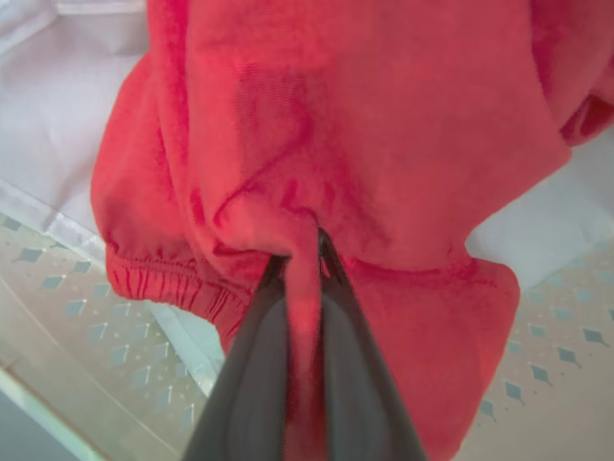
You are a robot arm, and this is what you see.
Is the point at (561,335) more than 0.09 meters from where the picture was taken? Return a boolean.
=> true
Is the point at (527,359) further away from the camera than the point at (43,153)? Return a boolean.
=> true
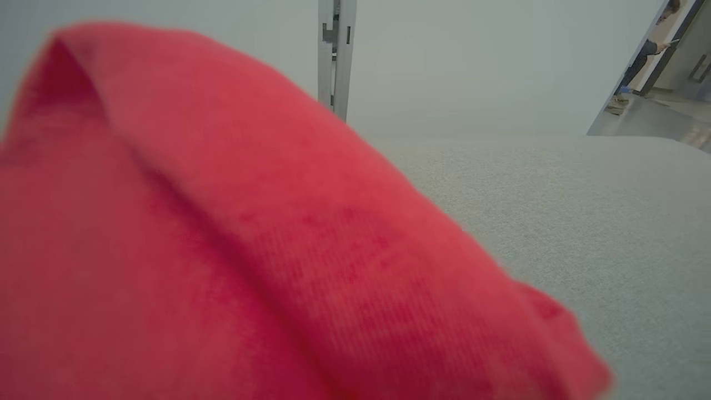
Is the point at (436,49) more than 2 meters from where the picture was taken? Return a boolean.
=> false
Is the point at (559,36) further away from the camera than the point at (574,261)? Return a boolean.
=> true
